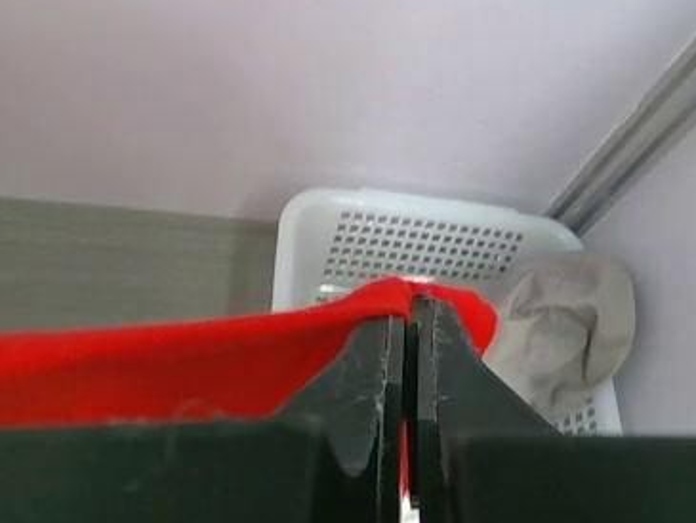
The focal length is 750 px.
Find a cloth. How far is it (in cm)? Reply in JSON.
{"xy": [565, 308], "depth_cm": 56.7}
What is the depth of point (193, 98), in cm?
53.7
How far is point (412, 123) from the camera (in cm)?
58.4
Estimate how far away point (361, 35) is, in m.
0.498
